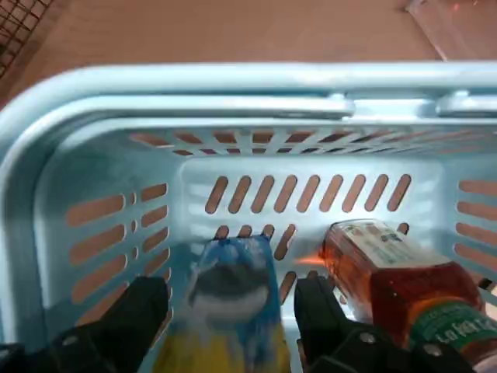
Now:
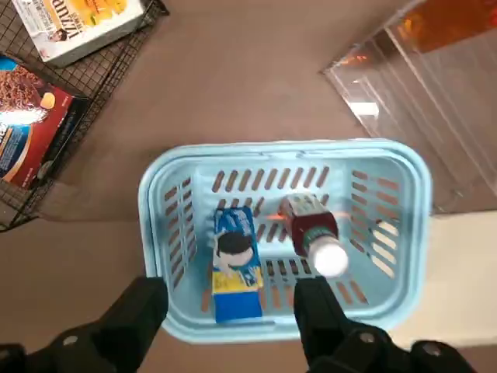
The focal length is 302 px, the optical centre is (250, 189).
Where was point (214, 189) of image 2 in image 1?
[209, 209]
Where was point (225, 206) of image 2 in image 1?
[227, 236]
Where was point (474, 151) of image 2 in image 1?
out of view
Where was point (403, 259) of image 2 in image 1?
out of view
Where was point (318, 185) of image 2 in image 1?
[391, 207]
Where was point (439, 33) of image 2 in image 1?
out of view
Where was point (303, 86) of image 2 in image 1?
[370, 33]
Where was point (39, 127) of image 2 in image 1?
out of view
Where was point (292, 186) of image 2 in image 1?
[345, 208]
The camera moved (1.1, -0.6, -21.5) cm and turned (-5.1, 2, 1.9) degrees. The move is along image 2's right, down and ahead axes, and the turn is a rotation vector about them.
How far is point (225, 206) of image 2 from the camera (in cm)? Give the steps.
Same point in image 1: (227, 236)
Lens distortion: small
With the camera's turn undone = (227, 236) rotated by (5.1, -2, -1.9) degrees = (218, 210)
Shift in x = 218 - 225 = -7 px, too small to triangulate
Depth: about 50.7 cm
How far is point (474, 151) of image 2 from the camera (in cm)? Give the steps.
Same point in image 1: out of view, so can't triangulate
Depth: about 50.7 cm
